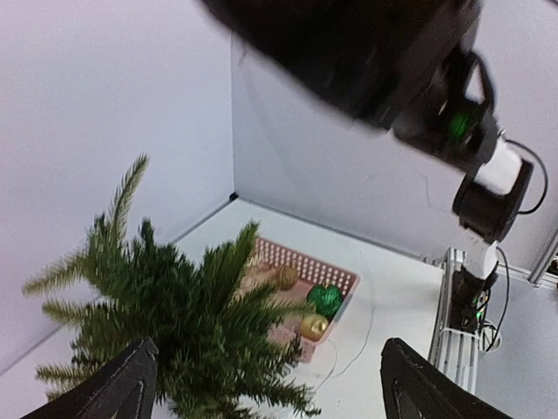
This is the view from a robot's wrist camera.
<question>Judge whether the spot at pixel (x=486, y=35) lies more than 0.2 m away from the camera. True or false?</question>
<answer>True</answer>
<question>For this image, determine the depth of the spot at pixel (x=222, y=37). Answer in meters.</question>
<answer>About 0.765 m.</answer>
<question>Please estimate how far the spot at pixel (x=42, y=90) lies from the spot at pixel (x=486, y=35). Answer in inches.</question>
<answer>It comes to 36.3 in.</answer>
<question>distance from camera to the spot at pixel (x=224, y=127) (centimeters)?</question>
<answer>Looks like 91.5 cm.</answer>
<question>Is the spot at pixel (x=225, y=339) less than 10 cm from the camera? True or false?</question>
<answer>False</answer>
